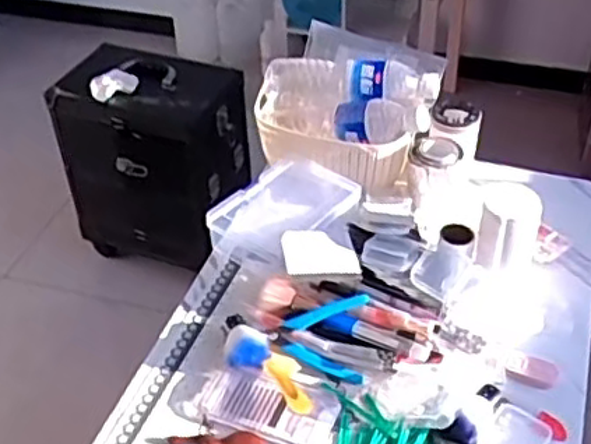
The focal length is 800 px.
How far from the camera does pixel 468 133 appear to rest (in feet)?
3.31

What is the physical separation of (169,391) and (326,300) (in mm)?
191

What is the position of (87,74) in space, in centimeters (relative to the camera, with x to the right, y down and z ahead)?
(-45.5, -32.3, 176.8)

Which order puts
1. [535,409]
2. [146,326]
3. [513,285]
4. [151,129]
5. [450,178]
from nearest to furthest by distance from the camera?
[535,409], [513,285], [450,178], [151,129], [146,326]

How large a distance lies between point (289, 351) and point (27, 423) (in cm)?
109.7

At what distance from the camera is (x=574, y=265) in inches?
37.05

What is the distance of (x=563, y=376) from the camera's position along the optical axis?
2.674 ft

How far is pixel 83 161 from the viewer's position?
1778 mm

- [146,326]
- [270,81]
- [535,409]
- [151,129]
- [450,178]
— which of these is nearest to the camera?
[535,409]

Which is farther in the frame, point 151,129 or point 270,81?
point 151,129

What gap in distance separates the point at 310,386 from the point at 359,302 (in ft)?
0.33

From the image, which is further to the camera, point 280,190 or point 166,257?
point 166,257

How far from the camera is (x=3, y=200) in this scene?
7.835 feet

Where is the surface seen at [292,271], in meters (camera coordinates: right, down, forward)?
(-0.003, 0.054, 0.873)

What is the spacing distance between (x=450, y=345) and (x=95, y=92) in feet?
3.73

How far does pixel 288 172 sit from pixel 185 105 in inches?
28.74

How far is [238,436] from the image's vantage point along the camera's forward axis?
76.8 centimetres

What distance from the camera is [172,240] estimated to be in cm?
188.8

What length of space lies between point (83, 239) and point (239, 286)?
1175 millimetres

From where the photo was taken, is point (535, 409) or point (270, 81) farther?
point (270, 81)

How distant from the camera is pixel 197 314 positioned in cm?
90.1

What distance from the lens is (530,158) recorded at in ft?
8.24

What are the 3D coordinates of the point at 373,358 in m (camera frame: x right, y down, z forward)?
(0.080, 0.139, 0.818)
